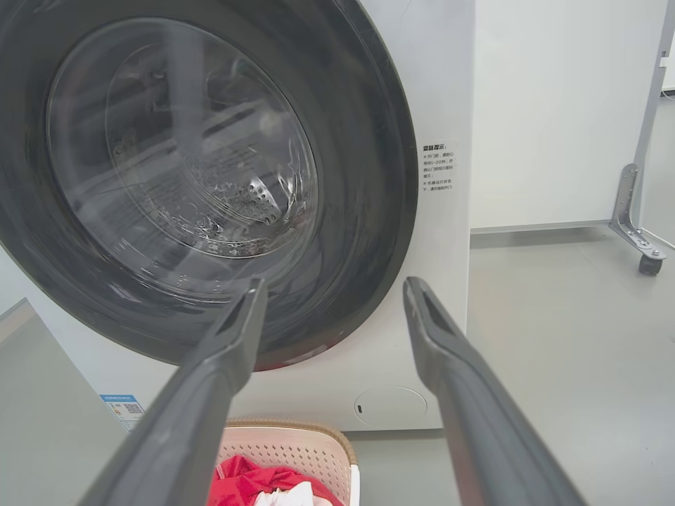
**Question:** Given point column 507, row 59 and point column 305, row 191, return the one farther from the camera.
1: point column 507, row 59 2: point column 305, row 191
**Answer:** 1

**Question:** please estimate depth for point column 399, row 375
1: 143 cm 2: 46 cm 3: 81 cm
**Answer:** 2

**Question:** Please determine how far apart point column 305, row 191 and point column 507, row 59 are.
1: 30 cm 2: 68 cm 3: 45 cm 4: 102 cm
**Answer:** 2

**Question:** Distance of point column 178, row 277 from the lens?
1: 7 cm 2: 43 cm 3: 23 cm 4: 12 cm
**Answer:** 2

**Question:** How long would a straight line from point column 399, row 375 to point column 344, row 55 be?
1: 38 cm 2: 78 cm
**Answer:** 1

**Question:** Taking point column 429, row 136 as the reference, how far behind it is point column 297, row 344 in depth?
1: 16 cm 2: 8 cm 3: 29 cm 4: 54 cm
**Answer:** 2

